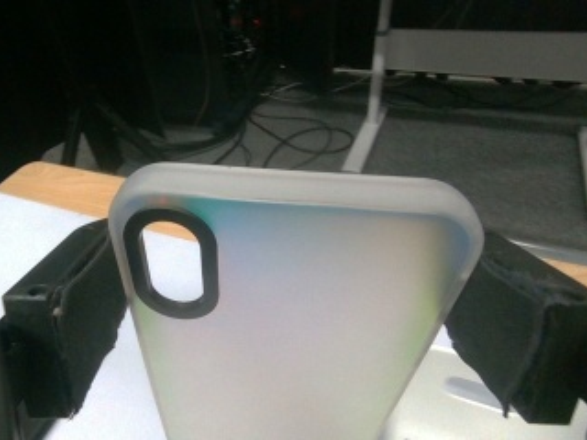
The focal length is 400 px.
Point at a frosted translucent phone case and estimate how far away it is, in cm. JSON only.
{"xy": [340, 252], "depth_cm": 7.3}
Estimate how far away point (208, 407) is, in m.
0.109
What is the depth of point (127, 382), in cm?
32.3
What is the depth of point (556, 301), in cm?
6.3
